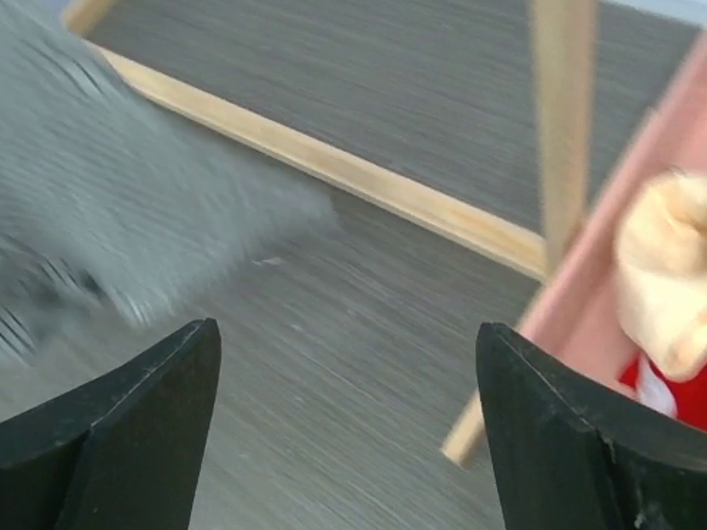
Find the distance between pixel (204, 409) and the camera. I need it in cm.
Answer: Approximately 13.6 cm
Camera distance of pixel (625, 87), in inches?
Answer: Approximately 18.3 in
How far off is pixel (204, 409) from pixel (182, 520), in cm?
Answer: Approximately 2.4 cm
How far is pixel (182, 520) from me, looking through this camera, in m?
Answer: Approximately 0.120 m
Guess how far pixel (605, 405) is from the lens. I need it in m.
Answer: Approximately 0.092 m
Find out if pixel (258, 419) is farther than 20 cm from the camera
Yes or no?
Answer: Yes
